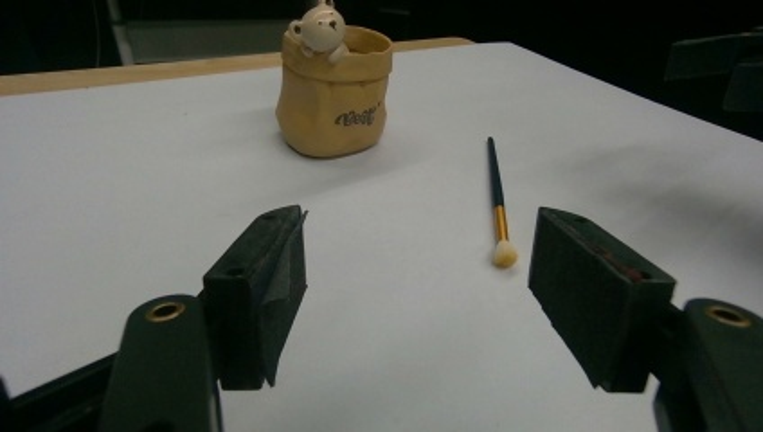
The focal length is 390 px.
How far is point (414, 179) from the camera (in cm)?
29.3
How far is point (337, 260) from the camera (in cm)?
21.5
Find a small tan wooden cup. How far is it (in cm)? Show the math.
Location: (332, 108)
Edge pixels: (282, 86), (384, 96)
Size in the image = sqrt((384 - 282)^2 + (96 - 86)^2) = 102 px
Real size: about 7.3 cm
Depth = focal length * real size / size in the image = 390 * 7.3 / 102 = 27.9 cm
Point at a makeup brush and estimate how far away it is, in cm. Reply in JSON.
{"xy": [504, 256], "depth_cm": 22.5}
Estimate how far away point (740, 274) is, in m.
0.26
